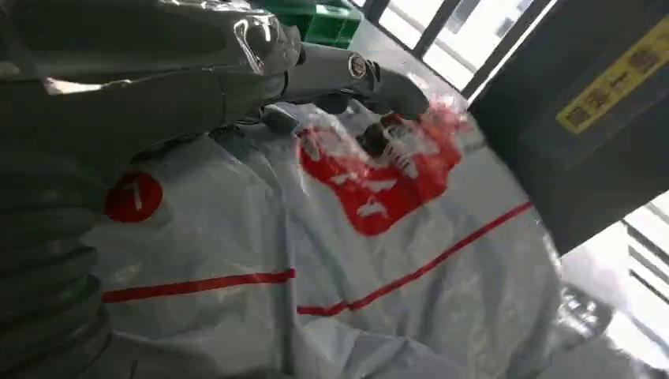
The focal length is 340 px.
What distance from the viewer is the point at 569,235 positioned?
9.29 inches

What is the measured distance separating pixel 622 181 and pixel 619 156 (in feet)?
0.052

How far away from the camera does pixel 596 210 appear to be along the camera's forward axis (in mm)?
224

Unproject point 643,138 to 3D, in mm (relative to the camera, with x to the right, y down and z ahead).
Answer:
(185, -32, 203)

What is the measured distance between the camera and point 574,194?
23.1 cm

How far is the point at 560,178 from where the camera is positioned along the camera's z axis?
23.5cm

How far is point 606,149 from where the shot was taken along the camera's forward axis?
0.707 feet

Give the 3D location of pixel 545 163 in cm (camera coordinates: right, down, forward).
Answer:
(14.7, -2.0, 24.0)

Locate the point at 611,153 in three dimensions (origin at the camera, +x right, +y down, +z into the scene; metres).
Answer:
(0.174, -0.024, 0.214)

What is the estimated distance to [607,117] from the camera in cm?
21.3

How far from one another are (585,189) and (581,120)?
0.047 meters

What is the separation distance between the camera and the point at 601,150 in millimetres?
217

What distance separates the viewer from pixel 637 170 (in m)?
0.208

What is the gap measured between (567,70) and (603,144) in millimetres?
54

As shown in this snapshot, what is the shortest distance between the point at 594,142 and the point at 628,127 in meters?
0.019

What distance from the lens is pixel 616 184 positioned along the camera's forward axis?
21.5cm

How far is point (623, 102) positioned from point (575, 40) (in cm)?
4.9
